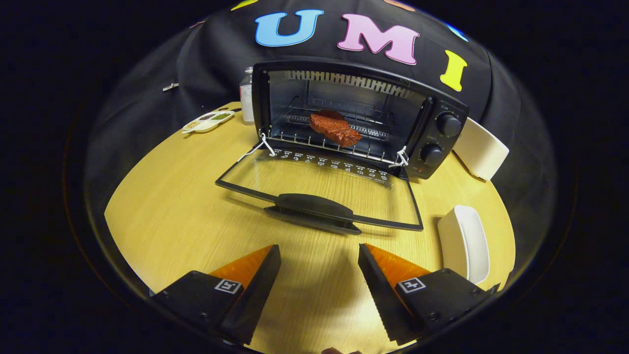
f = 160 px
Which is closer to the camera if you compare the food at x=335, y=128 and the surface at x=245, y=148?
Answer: food at x=335, y=128
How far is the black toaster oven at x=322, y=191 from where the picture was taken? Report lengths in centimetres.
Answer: 22.4
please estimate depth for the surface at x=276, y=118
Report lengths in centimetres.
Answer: 26.7
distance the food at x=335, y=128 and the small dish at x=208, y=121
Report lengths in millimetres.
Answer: 406
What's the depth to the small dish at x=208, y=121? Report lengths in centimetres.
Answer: 36.3
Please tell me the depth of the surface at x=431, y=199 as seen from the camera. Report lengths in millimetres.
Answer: 236
